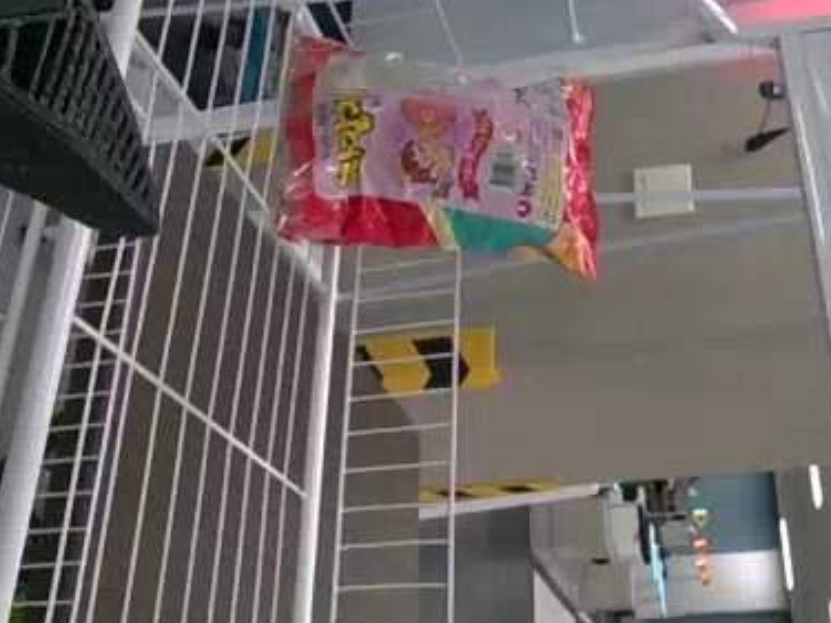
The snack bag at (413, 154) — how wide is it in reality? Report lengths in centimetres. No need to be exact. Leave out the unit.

12

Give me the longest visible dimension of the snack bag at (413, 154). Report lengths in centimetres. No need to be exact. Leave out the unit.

20

